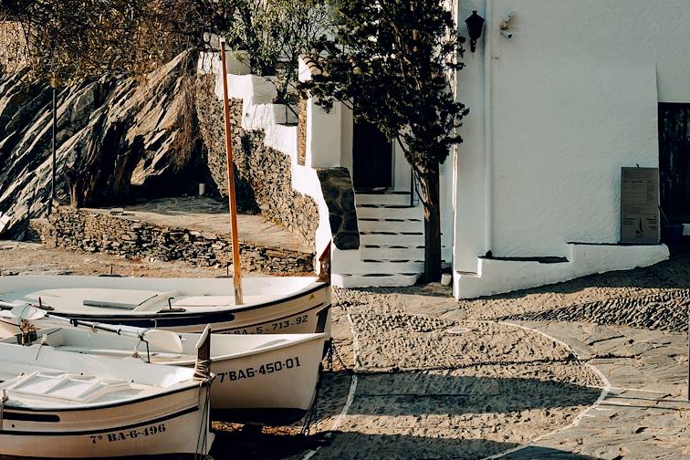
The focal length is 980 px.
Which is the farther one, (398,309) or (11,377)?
(398,309)

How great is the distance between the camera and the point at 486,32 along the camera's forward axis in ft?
51.9

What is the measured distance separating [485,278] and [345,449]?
6094 mm

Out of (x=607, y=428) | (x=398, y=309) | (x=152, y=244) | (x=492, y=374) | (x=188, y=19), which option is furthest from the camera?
(x=188, y=19)

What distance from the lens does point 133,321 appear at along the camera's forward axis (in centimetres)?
1291

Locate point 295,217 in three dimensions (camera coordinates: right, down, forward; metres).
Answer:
(-1.00, -0.25, 19.84)

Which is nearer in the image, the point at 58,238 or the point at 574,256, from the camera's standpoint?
the point at 574,256

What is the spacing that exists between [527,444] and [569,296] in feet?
17.6

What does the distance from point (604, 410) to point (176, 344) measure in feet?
16.0

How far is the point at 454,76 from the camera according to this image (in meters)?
16.2

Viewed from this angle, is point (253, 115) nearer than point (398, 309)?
No

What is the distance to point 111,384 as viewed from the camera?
10115 mm

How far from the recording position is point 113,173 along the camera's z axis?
24594mm

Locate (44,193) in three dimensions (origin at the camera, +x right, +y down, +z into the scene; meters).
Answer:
(-8.28, -0.99, 27.02)

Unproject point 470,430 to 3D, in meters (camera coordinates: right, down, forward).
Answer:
(1.34, 2.13, 10.48)

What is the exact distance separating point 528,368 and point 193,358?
13.8 feet

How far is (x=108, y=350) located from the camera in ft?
38.5

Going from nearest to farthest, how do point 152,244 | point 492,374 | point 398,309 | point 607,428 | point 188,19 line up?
1. point 607,428
2. point 492,374
3. point 398,309
4. point 152,244
5. point 188,19

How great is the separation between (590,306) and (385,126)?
14.3 ft

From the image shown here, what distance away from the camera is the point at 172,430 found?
9564 millimetres

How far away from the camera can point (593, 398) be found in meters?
11.2

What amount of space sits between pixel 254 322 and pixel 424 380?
95.0 inches

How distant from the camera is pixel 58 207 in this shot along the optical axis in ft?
79.4
